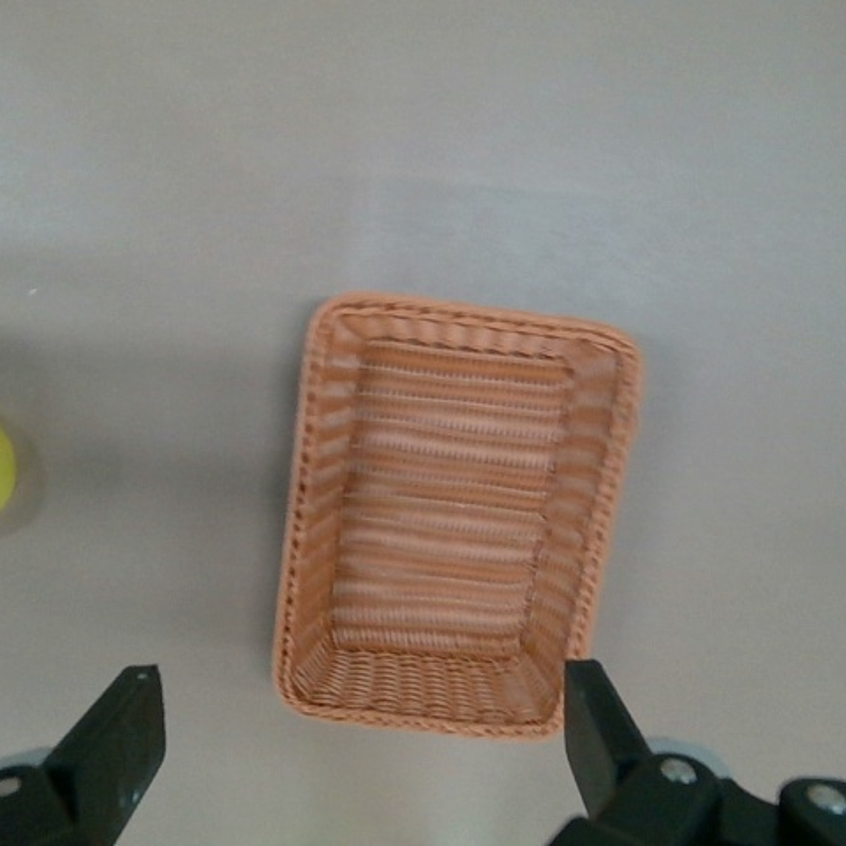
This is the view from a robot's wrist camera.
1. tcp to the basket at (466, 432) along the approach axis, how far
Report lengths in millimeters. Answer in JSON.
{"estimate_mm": 403}
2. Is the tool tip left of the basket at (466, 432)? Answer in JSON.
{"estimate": true}
